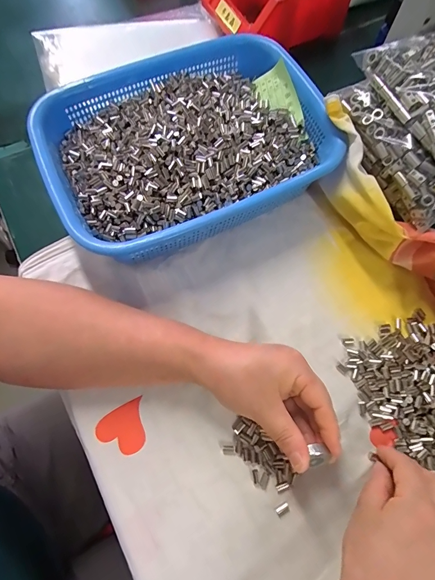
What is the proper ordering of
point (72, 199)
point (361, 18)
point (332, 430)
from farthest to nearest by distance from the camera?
point (361, 18), point (72, 199), point (332, 430)

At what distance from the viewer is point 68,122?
1.158ft

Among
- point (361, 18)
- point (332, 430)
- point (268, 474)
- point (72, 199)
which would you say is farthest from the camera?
point (361, 18)

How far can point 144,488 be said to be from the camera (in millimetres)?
280

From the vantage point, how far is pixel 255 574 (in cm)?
26.1

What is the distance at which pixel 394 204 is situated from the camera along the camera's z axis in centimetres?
32.6

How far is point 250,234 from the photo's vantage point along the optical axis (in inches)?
14.30

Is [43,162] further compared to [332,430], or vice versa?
[43,162]

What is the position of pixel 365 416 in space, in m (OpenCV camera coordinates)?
(0.137, 0.118, 0.304)

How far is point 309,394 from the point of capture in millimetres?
250

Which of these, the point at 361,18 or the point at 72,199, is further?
the point at 361,18

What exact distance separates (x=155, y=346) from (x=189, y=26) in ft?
1.526

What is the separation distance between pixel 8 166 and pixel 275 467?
1.426 feet

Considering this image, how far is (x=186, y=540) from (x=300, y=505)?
0.325 feet

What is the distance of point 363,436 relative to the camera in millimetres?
300

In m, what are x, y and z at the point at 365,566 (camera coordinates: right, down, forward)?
(0.097, 0.183, 0.216)

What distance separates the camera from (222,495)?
0.918ft

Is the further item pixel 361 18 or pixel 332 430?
pixel 361 18

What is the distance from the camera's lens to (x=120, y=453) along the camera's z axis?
0.289 metres

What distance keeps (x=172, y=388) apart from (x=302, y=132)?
0.302m

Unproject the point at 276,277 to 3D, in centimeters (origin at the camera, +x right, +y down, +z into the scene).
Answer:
(6.3, -1.3, 34.6)

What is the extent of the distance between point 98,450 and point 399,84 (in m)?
0.415

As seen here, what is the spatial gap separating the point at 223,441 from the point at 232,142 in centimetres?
29.5
